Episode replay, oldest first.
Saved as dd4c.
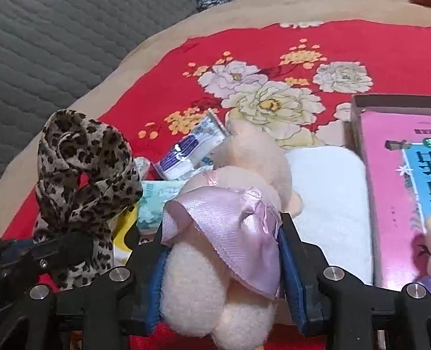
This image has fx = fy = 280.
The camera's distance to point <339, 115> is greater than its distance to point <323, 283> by 278 millimeters.
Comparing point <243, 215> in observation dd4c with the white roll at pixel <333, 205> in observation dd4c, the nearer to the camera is point <243, 215> in observation dd4c.
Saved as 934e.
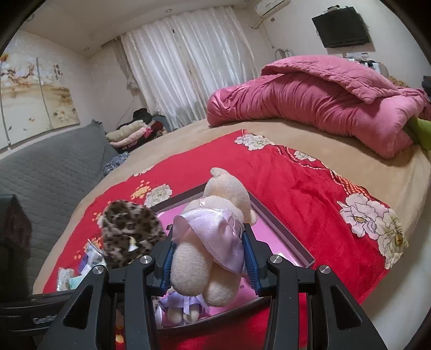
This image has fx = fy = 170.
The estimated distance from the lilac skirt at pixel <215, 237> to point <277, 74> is 1011 millimeters.
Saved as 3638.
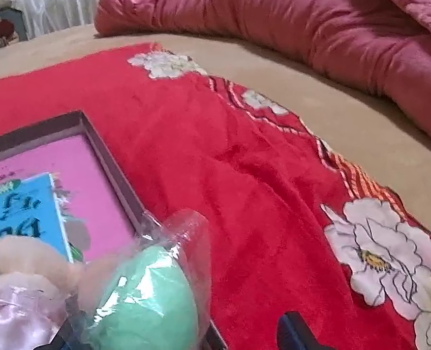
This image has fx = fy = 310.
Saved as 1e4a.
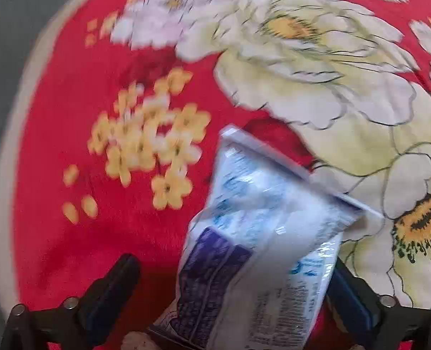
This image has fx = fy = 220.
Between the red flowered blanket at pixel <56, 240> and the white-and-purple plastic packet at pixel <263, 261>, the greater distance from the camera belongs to the red flowered blanket.
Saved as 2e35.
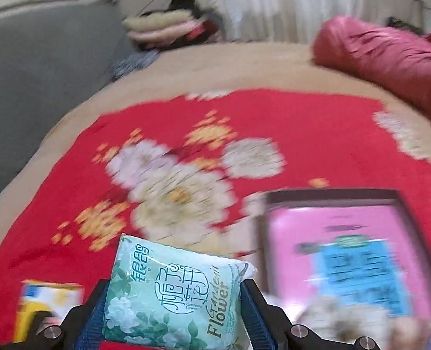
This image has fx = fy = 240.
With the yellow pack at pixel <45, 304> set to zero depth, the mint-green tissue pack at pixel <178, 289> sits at -49 millimeters.
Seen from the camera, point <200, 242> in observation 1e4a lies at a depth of 96 millimeters.
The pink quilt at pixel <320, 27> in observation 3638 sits 489 millimeters from the camera.
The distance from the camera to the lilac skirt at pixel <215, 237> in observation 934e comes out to 83 millimeters.
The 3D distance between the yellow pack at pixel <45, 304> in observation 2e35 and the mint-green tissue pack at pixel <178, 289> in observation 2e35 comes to 152 millimeters.
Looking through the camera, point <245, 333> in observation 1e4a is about 80 millimeters away.
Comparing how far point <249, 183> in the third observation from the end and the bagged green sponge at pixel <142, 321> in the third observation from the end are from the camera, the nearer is the bagged green sponge at pixel <142, 321> in the third observation from the end.
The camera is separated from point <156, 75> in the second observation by 2270 millimeters.
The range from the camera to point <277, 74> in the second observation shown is 754 millimeters.
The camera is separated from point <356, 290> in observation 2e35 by 214 millimeters.
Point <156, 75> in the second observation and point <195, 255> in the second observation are 3048 millimeters apart.
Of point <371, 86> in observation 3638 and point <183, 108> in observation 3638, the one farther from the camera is point <371, 86> in observation 3638.
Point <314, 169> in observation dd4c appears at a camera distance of 203 millimeters.
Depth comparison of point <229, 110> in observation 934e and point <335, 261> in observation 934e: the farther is point <229, 110> in observation 934e.
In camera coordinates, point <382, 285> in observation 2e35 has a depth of 212 millimeters.
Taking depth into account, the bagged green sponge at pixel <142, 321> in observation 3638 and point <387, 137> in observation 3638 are 365 millimeters apart.
